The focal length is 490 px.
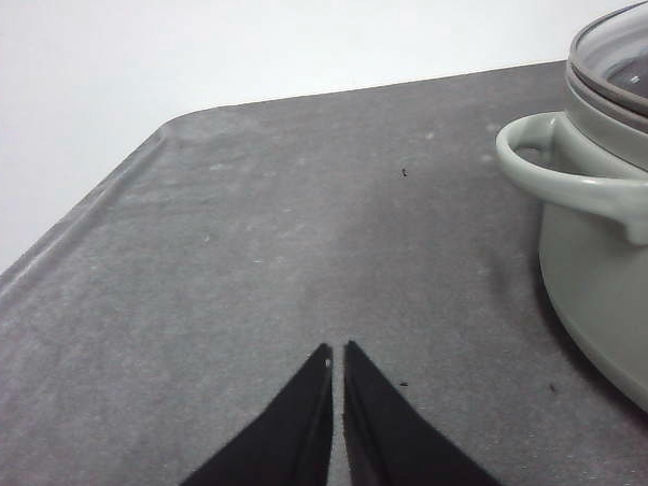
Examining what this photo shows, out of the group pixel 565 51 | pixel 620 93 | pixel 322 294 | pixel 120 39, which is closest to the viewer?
pixel 620 93

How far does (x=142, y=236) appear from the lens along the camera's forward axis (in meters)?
0.46

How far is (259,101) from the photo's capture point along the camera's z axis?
74.3 centimetres

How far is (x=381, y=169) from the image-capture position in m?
0.48

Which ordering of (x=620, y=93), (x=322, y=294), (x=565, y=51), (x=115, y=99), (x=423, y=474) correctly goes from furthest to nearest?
(x=115, y=99), (x=565, y=51), (x=322, y=294), (x=620, y=93), (x=423, y=474)

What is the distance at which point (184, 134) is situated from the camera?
69.3cm

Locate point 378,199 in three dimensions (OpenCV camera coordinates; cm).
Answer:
(4.9, -3.9, 43.6)

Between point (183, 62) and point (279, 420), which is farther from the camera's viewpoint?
point (183, 62)

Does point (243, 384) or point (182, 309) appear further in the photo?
point (182, 309)

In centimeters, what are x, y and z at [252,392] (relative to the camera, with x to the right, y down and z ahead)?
(-4.0, 8.5, 27.8)

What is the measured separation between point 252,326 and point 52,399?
125mm

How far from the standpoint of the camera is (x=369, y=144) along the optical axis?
543 mm

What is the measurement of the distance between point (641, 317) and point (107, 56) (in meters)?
0.75

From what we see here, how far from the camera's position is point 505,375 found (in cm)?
25.7

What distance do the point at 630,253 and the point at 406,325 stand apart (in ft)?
0.47

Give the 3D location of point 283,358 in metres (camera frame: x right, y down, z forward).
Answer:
(-0.024, 0.070, 0.296)

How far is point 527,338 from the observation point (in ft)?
0.90

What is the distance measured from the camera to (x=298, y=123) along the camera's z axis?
25.41 inches

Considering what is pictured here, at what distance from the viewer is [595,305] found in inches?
8.28

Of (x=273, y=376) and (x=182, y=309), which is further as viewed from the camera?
(x=182, y=309)

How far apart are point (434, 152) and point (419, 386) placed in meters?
0.30

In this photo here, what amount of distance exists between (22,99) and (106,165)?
0.15m

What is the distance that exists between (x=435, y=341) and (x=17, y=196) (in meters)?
0.84
